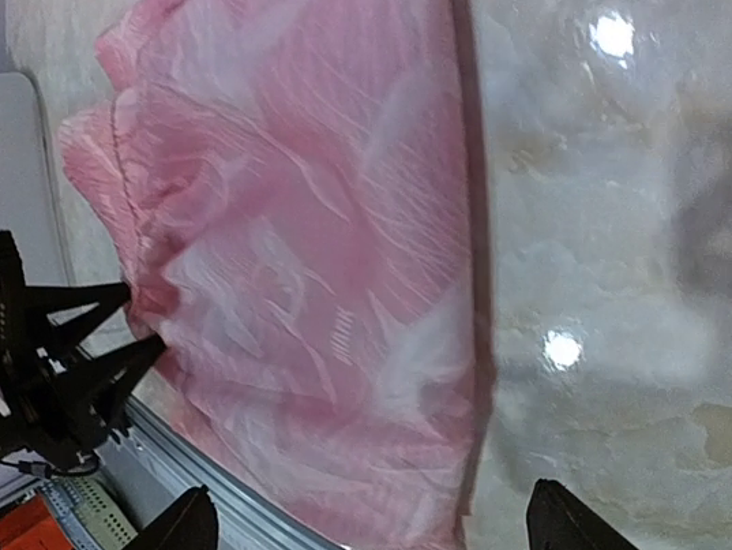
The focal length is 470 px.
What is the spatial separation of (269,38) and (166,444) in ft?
1.38

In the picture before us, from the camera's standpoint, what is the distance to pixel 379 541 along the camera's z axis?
0.20m

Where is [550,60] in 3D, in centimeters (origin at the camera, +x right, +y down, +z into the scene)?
(5.6, -6.5, 12.4)

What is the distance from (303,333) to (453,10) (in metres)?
0.14

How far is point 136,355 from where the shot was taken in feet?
0.81

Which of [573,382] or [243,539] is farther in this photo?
[243,539]

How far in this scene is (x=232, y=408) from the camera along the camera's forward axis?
223mm

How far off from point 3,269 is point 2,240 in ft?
0.06

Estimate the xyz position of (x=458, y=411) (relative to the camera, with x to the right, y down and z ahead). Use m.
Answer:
(0.034, 0.051, 0.166)

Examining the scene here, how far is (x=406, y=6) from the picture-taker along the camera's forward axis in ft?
0.39

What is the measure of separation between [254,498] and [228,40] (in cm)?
33.3

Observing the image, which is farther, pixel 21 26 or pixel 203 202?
pixel 21 26

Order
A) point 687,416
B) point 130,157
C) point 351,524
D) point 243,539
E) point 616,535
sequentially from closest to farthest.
point 616,535, point 687,416, point 351,524, point 130,157, point 243,539

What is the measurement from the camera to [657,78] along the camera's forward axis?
0.11m

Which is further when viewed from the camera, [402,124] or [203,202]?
[203,202]

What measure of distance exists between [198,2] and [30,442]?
0.759 ft

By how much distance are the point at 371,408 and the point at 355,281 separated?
0.05 metres

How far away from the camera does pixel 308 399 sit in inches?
8.07

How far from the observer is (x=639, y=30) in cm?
10.5

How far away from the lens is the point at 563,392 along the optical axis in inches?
6.19

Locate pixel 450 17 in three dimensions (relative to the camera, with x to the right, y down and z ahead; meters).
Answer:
(0.026, -0.079, 0.126)

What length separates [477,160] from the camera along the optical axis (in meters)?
0.15

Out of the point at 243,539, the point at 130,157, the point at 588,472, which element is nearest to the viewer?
the point at 588,472
